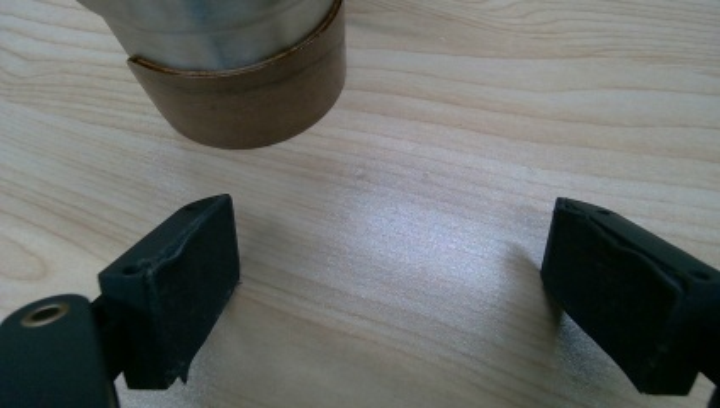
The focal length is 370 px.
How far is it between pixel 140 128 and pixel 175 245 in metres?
0.079

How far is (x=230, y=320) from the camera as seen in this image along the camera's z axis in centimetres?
9.6

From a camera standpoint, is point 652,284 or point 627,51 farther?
point 627,51

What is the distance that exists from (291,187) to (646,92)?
130mm

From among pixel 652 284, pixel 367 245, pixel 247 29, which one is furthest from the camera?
pixel 367 245

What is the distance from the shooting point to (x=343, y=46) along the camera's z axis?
0.390 feet

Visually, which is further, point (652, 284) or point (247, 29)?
point (247, 29)

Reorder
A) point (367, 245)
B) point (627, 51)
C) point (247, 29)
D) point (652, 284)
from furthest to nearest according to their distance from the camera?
1. point (627, 51)
2. point (367, 245)
3. point (247, 29)
4. point (652, 284)

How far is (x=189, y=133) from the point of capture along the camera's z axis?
117 mm

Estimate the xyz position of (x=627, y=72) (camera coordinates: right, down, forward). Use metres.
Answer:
(0.100, -0.049, 0.136)

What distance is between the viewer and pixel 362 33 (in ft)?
0.471

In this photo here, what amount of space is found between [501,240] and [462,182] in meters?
0.021

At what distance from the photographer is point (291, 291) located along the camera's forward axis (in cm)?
9.9

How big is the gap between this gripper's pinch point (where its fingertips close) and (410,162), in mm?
24

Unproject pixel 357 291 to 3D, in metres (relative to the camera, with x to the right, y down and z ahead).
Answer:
(0.000, 0.023, 0.099)

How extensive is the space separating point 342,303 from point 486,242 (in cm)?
4.5

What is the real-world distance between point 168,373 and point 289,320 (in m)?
0.037

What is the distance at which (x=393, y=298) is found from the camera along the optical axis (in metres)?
0.098

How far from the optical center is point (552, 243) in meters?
0.085

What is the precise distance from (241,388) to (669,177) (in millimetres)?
140

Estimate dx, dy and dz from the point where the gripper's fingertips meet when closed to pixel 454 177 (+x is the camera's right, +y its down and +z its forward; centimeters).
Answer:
(2.1, -1.7, 0.3)

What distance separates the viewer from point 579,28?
14.6cm

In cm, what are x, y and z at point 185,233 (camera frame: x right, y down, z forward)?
(-3.2, 0.5, 6.8)

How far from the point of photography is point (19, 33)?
0.471 ft

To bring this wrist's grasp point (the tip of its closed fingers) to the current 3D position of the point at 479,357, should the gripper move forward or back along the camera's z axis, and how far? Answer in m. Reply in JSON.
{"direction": "back", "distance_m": 0.021}

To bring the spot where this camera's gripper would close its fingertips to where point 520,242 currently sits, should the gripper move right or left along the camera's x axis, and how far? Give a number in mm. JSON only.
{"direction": "right", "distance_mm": 38}
